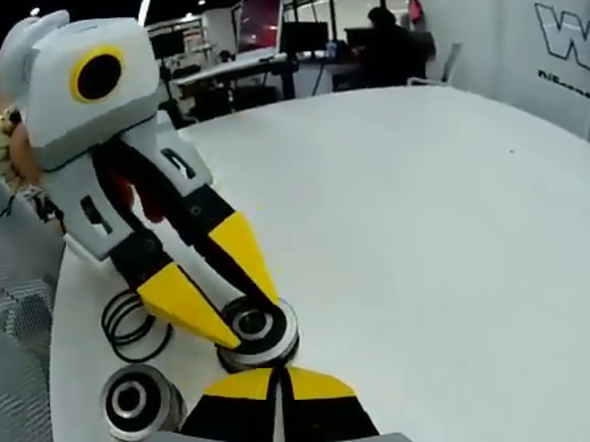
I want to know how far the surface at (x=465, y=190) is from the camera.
8.9 inches
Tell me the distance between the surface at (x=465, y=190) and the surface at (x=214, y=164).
11.0 inches
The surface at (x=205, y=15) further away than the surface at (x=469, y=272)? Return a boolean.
true
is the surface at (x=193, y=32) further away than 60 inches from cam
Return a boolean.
true
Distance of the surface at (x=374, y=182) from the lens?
9.8 inches
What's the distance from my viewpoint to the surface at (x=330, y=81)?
67.0 inches
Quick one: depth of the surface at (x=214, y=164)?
12.9 inches
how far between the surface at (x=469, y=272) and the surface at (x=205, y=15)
190.6 inches
